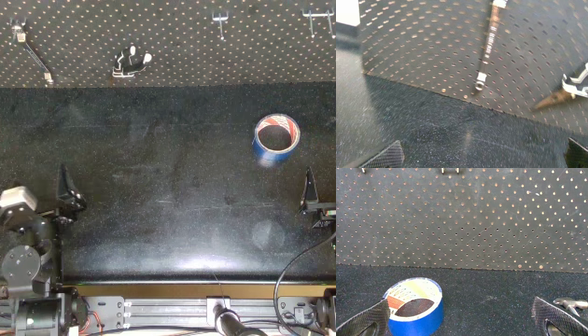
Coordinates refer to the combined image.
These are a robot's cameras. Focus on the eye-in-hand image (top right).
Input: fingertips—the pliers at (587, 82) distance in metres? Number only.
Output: 0.309
